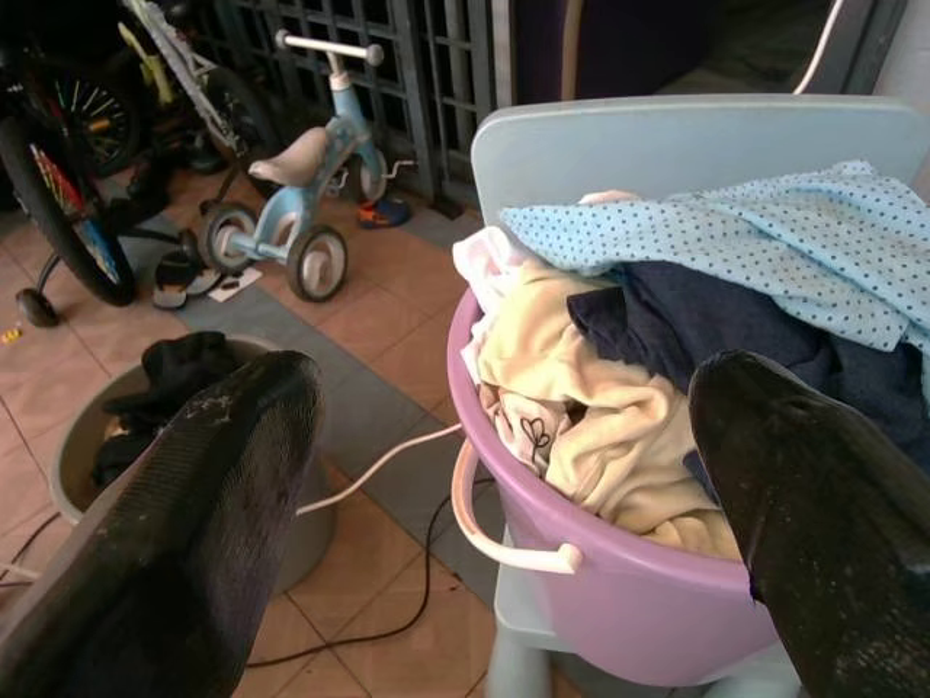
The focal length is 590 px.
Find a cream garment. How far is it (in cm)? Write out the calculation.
Location: (615, 464)
Edge pixels: (545, 476), (667, 382)
Apparent size = √((667 - 545)² + (476 - 382)²) = 154 px
Actual size ≈ 8.2 cm
Distance = focal length · actual size / apparent size = 590 · 8.2 / 154 = 31.4 cm
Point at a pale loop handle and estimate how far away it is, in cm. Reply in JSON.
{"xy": [563, 560], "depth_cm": 30.0}
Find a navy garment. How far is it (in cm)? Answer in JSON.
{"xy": [673, 316], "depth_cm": 31.1}
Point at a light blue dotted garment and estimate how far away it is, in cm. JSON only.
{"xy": [831, 240], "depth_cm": 29.7}
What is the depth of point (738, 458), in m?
0.086
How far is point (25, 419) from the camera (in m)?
1.150
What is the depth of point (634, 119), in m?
0.512
